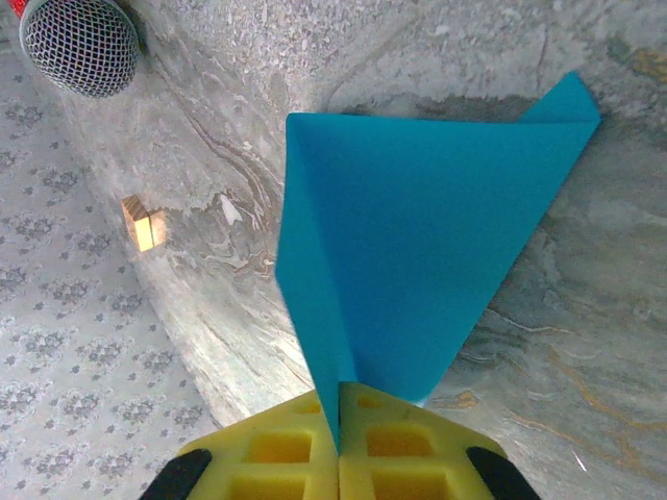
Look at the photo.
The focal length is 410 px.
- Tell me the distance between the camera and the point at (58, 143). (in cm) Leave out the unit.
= 65.7
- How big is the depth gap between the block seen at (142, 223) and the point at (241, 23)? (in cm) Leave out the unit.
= 25.3
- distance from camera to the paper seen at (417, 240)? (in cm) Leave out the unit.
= 10.2
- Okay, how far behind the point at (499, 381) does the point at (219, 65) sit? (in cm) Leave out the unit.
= 4.4
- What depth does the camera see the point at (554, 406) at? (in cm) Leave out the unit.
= 10.7
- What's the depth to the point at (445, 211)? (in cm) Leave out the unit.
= 9.5
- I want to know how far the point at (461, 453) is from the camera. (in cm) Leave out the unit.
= 6.2
